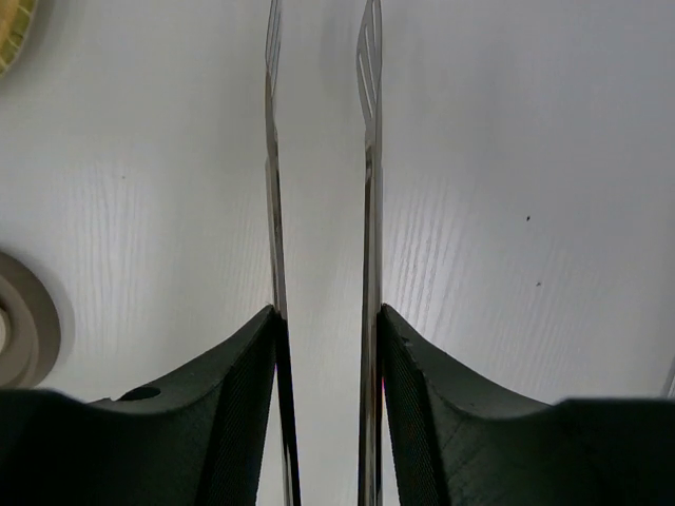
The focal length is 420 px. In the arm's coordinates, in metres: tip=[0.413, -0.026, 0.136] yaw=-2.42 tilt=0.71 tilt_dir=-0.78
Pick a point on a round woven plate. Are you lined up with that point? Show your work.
Round woven plate: at (19, 26)
Where the gripper would land if it went straight down: (340, 257)
Gap right in the image ~ -0.183 m
Gap up in the image ~ 0.133 m
Image right, in the arm's axes = (cos(yaw), sin(yaw)) = (cos(-2.42), sin(-2.42)) = (-0.751, -0.661)
Image up, in the arm's axes = (-sin(yaw), cos(yaw)) = (0.661, -0.751)
Move = gap right * image right + gap up * image up = -0.183 * (-0.751, -0.661) + 0.133 * (0.661, -0.751) = (0.225, 0.021) m
Goal = tip + move = (0.413, -0.026) + (0.225, 0.021) = (0.638, -0.005) m
Distance to move = sqrt(0.225**2 + 0.021**2) = 0.226 m
Lined up (within 0.02 m)? 0.226 >= 0.02, so no
